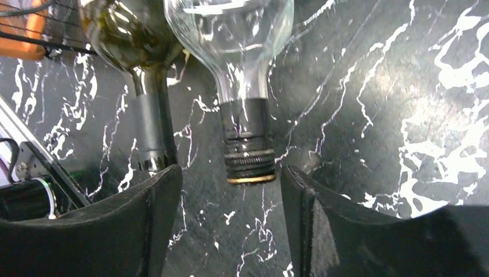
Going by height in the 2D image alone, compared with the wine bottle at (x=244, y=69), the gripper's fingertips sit lower.
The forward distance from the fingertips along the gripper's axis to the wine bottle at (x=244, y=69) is 3.3 cm.
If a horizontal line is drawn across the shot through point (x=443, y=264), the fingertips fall above it.
